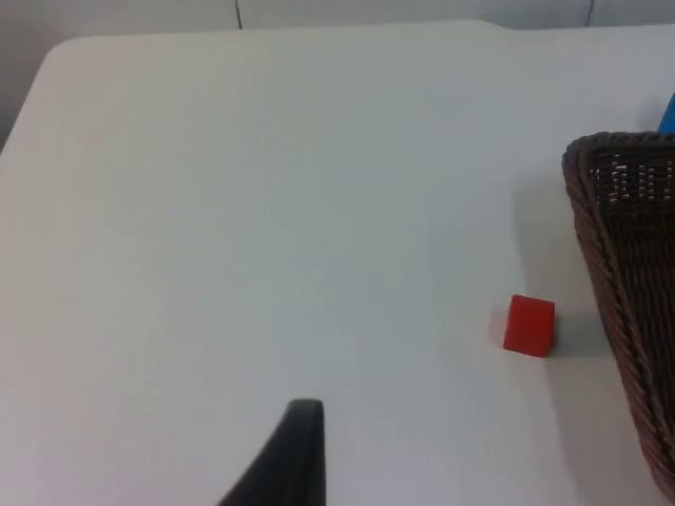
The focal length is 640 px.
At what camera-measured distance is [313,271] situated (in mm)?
511

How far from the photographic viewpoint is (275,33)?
74.5cm

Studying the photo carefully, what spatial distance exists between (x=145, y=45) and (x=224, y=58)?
0.320 ft

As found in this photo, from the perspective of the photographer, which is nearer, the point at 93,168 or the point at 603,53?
the point at 93,168

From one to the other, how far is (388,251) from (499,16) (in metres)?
0.378

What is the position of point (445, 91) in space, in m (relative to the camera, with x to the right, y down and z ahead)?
(0.106, -0.177, 0.661)

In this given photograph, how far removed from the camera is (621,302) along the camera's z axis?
0.406 metres

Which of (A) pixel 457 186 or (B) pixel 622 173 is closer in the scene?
(B) pixel 622 173

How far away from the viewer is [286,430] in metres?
0.131

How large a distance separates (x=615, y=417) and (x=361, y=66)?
442 millimetres

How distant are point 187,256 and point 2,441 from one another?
0.184 meters

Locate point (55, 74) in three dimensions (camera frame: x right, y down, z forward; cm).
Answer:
(-30.8, -20.5, 70.3)

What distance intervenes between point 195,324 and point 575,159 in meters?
0.309

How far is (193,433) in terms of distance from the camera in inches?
16.69

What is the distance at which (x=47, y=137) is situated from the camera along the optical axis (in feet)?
2.072

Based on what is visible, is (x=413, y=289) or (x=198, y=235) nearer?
(x=413, y=289)

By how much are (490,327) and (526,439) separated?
8.7cm

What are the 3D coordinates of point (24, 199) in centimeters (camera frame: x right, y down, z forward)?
(-27.9, -5.7, 57.5)

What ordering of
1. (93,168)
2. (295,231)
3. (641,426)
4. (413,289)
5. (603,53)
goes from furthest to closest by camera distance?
(603,53)
(93,168)
(295,231)
(413,289)
(641,426)

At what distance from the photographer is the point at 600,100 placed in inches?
25.23

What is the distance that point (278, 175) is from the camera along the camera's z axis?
586 millimetres

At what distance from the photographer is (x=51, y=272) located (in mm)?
518

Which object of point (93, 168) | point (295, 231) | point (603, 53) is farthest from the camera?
point (603, 53)
